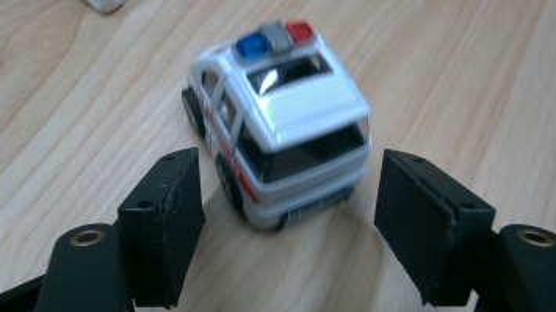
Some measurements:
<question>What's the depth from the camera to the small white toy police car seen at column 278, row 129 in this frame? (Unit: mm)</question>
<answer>85</answer>
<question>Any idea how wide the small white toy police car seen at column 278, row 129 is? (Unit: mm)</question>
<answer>47</answer>
